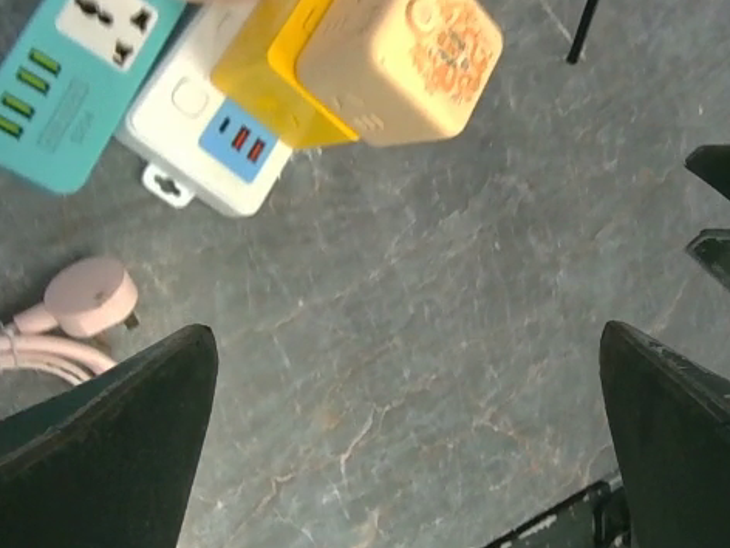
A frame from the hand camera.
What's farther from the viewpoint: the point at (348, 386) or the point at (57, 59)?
Between the point at (348, 386) and the point at (57, 59), the greater distance from the camera belongs to the point at (348, 386).
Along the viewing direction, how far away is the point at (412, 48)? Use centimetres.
The point at (412, 48) lies at roughly 24.9 centimetres from the camera.
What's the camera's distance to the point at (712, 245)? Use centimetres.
The estimated depth of the point at (712, 245) from the camera is 26.5 centimetres.
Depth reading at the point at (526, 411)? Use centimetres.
In camera coordinates, the point at (526, 411) has a depth of 52.6 centimetres.
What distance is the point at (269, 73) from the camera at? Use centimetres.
The z-distance from the camera to the point at (269, 73) is 28.7 centimetres.
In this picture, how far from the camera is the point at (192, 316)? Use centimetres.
The point at (192, 316) lies at roughly 36.2 centimetres from the camera.
